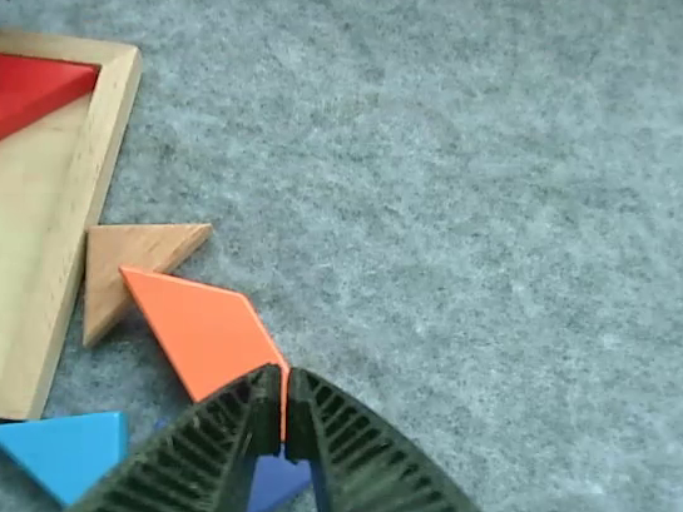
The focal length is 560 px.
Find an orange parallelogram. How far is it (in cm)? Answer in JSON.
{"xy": [203, 328], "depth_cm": 14.8}
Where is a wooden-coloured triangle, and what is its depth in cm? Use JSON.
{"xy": [113, 248], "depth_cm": 16.0}
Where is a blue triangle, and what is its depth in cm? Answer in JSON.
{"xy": [65, 450], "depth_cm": 14.0}
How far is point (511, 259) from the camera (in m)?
0.18
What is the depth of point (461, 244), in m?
0.18
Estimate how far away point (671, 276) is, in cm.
17.7
